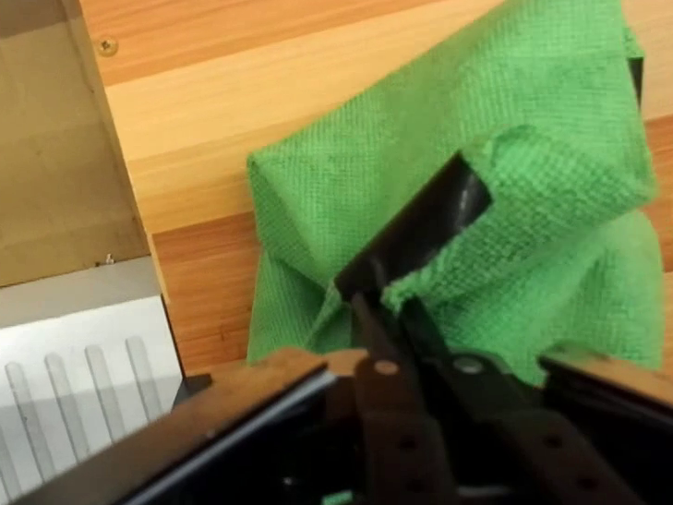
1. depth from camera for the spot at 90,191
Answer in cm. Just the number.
36.7
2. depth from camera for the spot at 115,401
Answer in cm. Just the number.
28.7
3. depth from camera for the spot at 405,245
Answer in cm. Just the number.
16.0
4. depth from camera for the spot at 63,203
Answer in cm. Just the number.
36.8
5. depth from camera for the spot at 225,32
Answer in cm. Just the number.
25.5
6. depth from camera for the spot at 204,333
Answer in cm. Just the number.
28.0
